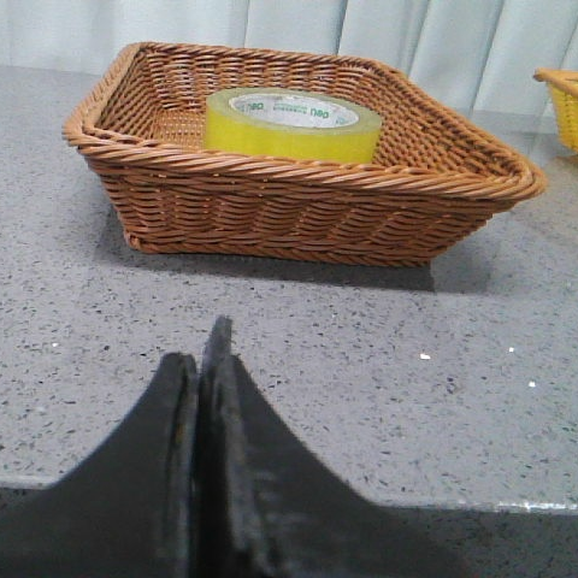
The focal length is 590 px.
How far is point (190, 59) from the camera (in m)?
0.566
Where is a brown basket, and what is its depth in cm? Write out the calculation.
Position in the image: (440, 177)
Edges: (69, 143), (537, 168)
Span in pixels = √((537 − 69)² + (168 − 143)²) = 469 px
Actual span ≈ 23.5 cm
Distance from the camera = focal length × actual span / span in pixels = 590 × 23.5 / 469 = 29.6 cm
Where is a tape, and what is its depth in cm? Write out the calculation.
Position in the image: (249, 121)
Edges: (206, 116), (379, 131)
Span in pixels = √((379 − 206)² + (131 − 116)²) = 174 px
Actual span ≈ 10.5 cm
Distance from the camera = focal length × actual span / span in pixels = 590 × 10.5 / 174 = 35.6 cm
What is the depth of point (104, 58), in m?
0.754
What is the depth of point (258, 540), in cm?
6.0
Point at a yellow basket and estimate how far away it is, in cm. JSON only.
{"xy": [571, 87], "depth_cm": 55.5}
